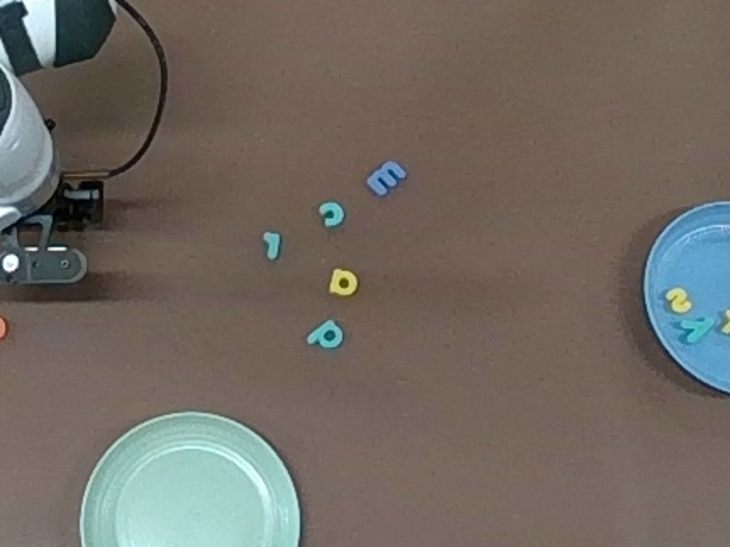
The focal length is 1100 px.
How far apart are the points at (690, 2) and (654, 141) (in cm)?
17.6
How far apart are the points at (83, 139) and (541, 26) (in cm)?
51.1
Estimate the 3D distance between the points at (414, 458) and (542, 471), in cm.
12.2
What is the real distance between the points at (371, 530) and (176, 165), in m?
0.414
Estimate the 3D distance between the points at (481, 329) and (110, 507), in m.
0.400
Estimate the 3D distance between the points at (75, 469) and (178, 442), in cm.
10.1
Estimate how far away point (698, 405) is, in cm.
106.6
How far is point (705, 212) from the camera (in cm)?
111.8
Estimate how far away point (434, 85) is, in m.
1.182
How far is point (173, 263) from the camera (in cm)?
111.4
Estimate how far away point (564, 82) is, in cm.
118.2
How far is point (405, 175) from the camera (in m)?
1.145
